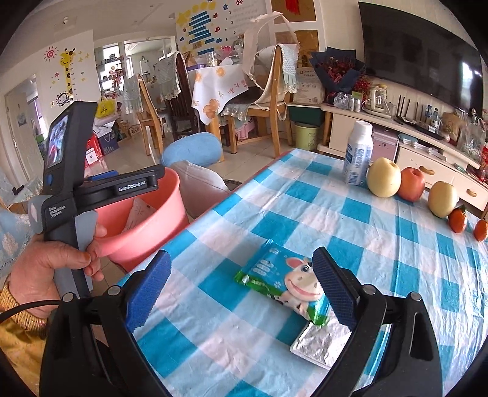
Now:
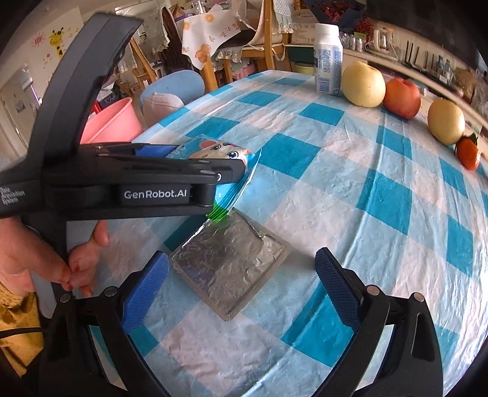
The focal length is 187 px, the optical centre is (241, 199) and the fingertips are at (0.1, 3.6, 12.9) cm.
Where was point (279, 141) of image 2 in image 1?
[336, 244]
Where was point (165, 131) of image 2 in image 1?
[224, 222]
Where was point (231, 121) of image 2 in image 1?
[291, 221]
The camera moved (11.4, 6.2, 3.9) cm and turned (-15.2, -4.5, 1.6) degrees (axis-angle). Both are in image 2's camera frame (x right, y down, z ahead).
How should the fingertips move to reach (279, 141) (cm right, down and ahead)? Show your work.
Same point in image 1: (336, 244)
Lens distortion: too large to triangulate
Depth by eye ≈ 19.7 cm
Right of the camera ≈ 4.3 cm
Down from the camera ≈ -6.4 cm
From the fingertips = (right, down, depth) − fingertips = (4.3, -6.4, 19.7) − (0.1, 3.6, 12.9) = (4.2, -10.0, 6.8) cm
Would closing now pinch that exact spot? no
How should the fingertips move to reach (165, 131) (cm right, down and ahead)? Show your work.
Same point in image 1: (224, 222)
Lens distortion: too large to triangulate
Depth by eye ≈ 25.7 cm
Right of the camera ≈ -11.7 cm
Down from the camera ≈ -10.4 cm
From the fingertips = (right, down, depth) − fingertips = (-11.7, -10.4, 25.7) − (0.1, 3.6, 12.9) = (-11.8, -14.0, 12.8) cm
Would closing now pinch that exact spot? no
